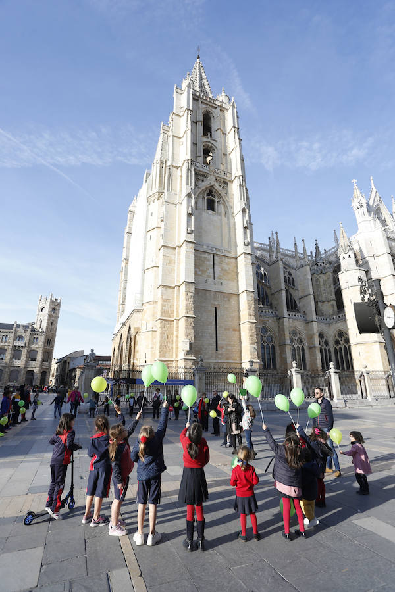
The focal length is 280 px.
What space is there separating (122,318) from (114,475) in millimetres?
28671

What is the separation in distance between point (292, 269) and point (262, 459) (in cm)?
2915

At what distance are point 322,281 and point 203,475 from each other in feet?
111

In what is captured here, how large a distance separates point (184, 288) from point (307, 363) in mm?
15720

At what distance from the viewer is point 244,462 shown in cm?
321

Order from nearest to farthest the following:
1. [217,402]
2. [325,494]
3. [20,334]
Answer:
[325,494] → [217,402] → [20,334]

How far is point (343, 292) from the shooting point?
28.6 meters

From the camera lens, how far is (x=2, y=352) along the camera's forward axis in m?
51.6

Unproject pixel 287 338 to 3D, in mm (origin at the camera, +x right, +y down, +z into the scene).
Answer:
(8584, 4056, 26688)

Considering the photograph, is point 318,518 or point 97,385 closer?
point 318,518

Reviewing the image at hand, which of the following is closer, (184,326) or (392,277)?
(184,326)

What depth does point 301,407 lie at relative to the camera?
61.5ft

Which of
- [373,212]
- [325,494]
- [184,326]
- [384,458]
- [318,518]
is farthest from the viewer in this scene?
[373,212]

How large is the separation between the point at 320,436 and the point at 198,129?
29.9 m

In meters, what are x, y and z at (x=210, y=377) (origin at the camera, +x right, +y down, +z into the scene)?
(0.96, 5.82, 19.84)

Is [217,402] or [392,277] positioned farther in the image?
[392,277]

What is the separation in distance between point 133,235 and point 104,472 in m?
32.7

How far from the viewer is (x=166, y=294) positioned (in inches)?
838

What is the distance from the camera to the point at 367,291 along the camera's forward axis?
597 centimetres

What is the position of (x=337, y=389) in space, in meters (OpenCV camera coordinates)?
(9.76, 6.50, 19.48)

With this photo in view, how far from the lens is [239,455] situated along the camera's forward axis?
319 cm

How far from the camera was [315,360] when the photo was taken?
89.8 feet

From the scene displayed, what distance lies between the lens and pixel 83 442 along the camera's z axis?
7.94 m
